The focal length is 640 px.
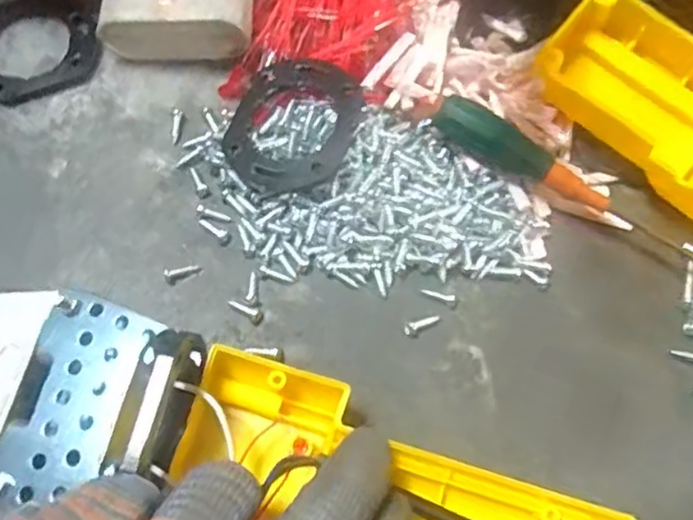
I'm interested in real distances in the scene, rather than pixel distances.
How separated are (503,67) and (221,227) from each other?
5.20 inches

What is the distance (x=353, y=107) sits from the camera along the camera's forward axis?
0.820 feet

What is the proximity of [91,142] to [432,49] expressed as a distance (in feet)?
0.483

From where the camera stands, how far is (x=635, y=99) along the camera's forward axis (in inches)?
10.39

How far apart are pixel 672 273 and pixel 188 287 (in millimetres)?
191

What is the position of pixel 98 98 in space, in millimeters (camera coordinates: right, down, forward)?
(-107, -70, 273)

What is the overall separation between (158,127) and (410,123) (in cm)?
10.6

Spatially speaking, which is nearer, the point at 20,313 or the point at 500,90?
the point at 20,313

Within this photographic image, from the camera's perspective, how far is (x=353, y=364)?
9.53 inches

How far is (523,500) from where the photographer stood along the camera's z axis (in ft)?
0.687

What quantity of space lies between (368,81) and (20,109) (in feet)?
0.485

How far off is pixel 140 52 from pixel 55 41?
39 millimetres

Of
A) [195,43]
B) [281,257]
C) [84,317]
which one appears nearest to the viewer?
[84,317]

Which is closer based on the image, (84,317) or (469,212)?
(84,317)

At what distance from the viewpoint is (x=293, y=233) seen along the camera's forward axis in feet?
0.827

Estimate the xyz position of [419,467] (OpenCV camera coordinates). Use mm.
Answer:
(24, 68, 212)

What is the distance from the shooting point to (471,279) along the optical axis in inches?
10.06

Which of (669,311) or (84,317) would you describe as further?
(669,311)

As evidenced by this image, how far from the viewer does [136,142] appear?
267mm

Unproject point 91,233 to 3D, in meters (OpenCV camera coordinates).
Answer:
(-0.102, -0.010, 0.251)

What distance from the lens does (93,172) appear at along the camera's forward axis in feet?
0.855

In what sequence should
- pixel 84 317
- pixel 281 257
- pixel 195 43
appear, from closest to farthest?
pixel 84 317 → pixel 281 257 → pixel 195 43

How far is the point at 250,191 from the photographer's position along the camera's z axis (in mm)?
256
